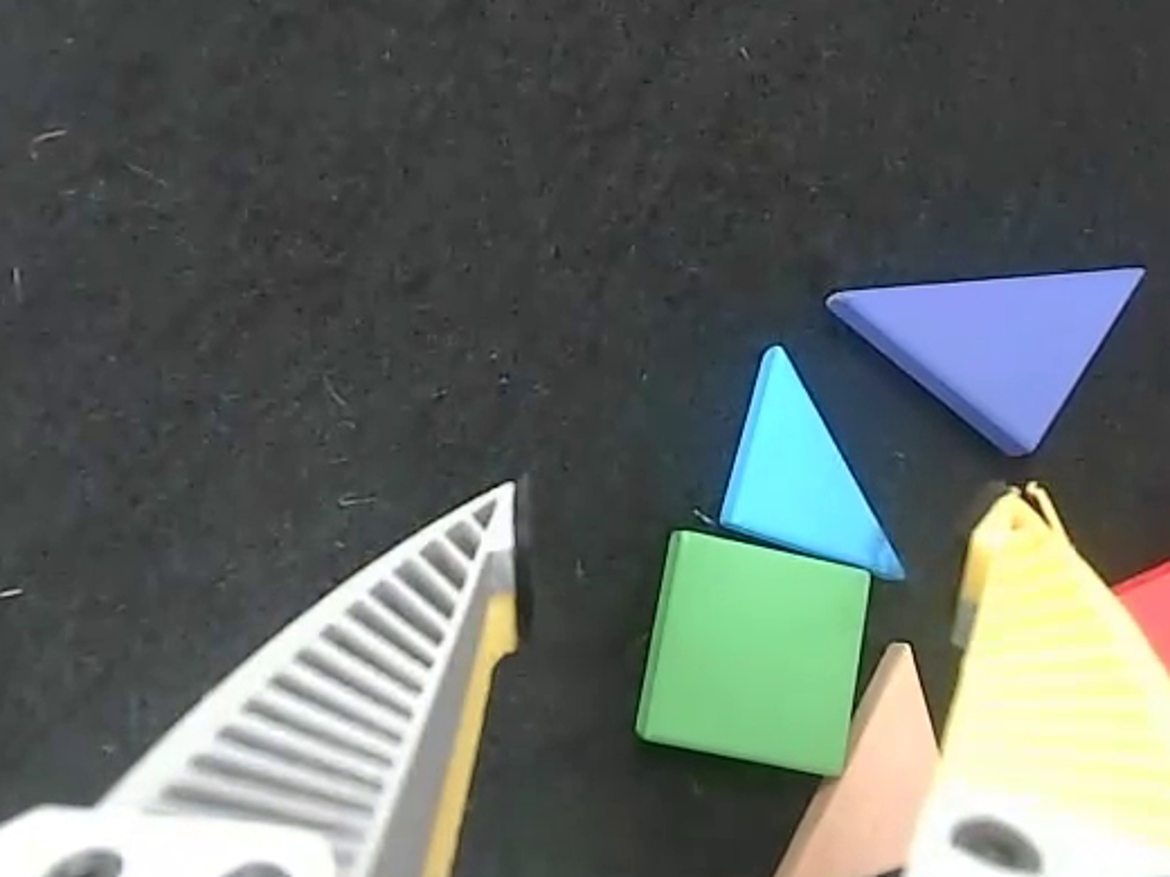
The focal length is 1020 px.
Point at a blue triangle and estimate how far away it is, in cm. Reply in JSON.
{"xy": [799, 473], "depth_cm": 18.2}
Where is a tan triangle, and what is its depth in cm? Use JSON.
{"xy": [860, 788], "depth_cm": 17.3}
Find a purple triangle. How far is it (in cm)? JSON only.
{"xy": [995, 345], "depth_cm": 19.5}
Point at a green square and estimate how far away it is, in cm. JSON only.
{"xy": [754, 648], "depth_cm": 17.3}
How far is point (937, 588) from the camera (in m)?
0.191
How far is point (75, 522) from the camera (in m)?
0.167
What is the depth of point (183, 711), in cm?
16.5
